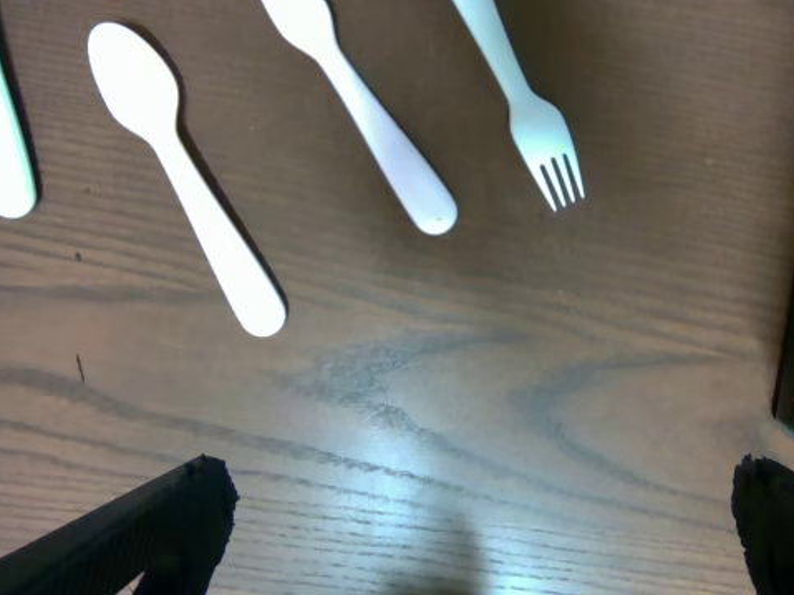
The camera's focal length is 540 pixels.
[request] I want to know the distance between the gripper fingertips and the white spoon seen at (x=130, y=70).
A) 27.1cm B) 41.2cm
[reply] A)
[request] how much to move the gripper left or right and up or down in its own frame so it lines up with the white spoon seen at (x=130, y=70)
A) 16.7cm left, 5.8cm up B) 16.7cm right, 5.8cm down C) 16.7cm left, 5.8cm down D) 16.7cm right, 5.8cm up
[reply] A)
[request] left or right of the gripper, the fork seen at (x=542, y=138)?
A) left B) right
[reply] B)
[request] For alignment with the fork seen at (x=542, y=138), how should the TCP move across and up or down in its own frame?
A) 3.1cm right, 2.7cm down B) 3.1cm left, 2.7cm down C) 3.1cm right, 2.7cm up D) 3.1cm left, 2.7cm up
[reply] C)
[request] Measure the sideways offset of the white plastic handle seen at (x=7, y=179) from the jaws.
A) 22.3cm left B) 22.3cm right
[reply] A)
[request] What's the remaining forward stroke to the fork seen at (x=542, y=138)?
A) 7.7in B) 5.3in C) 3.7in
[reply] A)
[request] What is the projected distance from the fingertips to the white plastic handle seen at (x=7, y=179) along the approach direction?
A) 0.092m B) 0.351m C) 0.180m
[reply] C)
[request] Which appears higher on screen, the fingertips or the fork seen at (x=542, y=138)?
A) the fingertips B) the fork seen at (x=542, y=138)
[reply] B)
